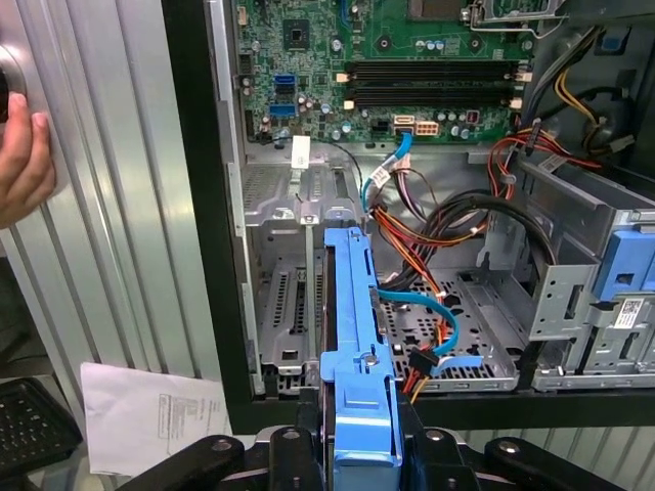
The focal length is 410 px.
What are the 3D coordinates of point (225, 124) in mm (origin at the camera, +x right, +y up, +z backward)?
(-53, 66, -210)

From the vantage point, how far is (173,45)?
0.188 metres

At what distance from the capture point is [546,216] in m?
0.321

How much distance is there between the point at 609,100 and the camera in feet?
1.181

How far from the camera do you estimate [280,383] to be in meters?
0.304

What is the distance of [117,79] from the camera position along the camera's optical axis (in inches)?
14.04

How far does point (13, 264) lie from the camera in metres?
0.437

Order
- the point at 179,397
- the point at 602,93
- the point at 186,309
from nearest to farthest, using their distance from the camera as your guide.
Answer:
the point at 602,93, the point at 186,309, the point at 179,397

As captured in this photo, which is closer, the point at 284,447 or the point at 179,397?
the point at 284,447

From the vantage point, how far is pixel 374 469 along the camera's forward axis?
0.110 metres

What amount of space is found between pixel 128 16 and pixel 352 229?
273 millimetres

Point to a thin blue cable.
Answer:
[409, 296]

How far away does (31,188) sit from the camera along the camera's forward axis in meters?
0.368

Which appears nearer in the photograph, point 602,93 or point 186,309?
point 602,93

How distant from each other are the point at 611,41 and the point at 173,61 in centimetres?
35.8

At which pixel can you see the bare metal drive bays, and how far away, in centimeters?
(471, 317), 37.9 centimeters

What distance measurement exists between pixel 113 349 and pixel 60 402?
0.847ft

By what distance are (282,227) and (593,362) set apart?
0.949ft

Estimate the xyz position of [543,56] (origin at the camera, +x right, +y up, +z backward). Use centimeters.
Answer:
(18.6, 16.7, -34.3)
